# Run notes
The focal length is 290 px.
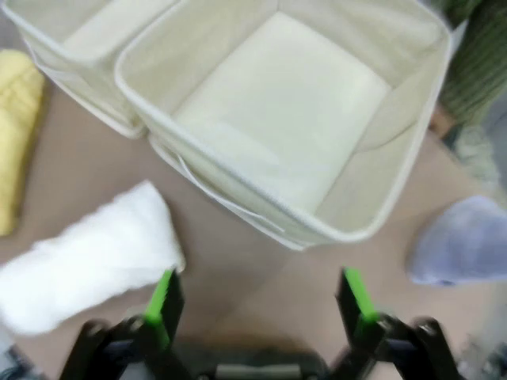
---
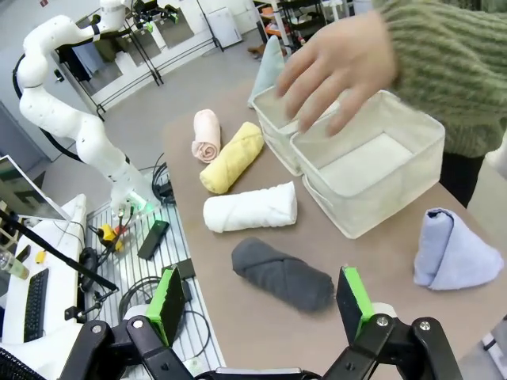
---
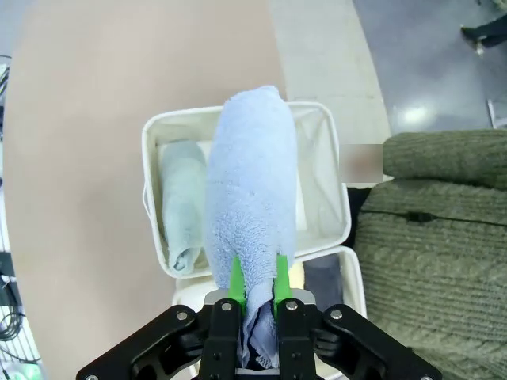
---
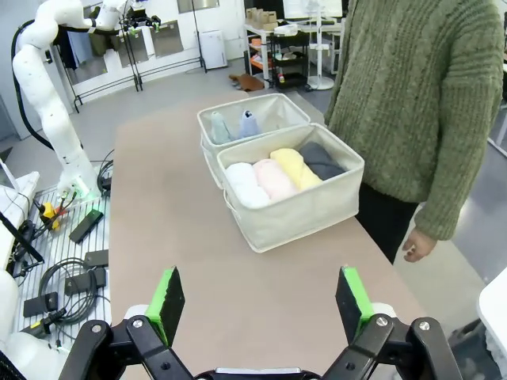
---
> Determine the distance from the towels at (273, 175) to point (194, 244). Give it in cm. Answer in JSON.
{"value_cm": 24.4}
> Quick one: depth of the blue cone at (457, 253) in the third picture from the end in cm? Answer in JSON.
{"value_cm": 36.6}
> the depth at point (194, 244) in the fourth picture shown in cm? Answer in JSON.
{"value_cm": 65.3}
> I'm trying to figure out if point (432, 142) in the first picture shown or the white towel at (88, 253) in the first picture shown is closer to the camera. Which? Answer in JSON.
{"value": "white towel at (88, 253) in the first picture shown"}
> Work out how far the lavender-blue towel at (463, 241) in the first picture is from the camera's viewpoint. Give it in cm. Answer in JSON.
{"value_cm": 23.6}
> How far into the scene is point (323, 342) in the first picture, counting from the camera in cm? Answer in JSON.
{"value_cm": 30.0}
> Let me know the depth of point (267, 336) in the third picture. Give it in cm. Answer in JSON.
{"value_cm": 11.3}
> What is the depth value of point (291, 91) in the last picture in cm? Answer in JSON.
{"value_cm": 316.4}
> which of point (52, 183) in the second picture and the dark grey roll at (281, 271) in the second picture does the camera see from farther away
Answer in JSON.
{"value": "point (52, 183) in the second picture"}
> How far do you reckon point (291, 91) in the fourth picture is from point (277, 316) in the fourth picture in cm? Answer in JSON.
{"value_cm": 304.7}
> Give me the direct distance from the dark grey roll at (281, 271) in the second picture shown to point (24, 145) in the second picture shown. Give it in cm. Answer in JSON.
{"value_cm": 473.8}
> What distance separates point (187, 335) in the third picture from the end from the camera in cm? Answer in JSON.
{"value_cm": 70.7}
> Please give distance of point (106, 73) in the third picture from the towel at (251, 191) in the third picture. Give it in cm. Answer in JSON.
{"value_cm": 48.4}
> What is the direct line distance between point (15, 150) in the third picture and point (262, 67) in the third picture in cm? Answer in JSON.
{"value_cm": 53.3}
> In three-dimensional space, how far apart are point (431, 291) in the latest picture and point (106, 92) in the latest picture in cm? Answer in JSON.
{"value_cm": 456.2}
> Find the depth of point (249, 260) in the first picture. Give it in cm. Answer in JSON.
{"value_cm": 30.4}
